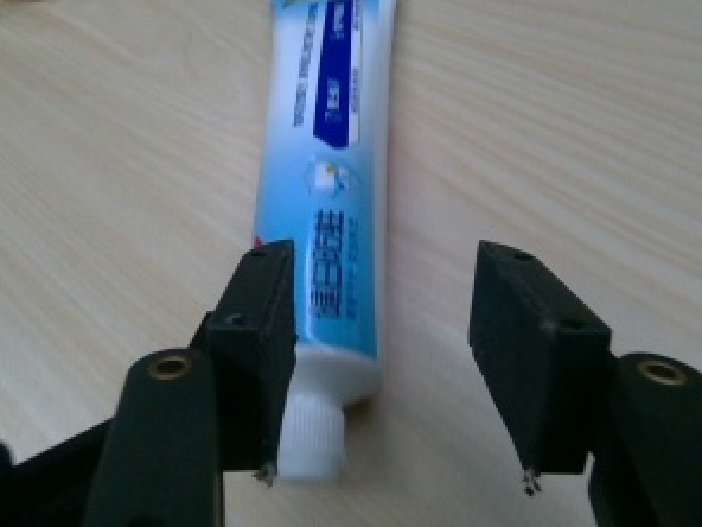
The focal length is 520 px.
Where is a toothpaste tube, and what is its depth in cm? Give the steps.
Location: (321, 181)
Edge pixels: (254, 226), (382, 232)
Size in the image = sqrt((382 - 254)^2 + (232 - 226)^2) = 128 px
Real size: about 4.1 cm
Distance from the camera = focal length * real size / size in the image = 520 * 4.1 / 128 = 16.7 cm
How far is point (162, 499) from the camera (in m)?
0.049
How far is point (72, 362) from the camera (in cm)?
15.8
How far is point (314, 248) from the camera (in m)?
0.151
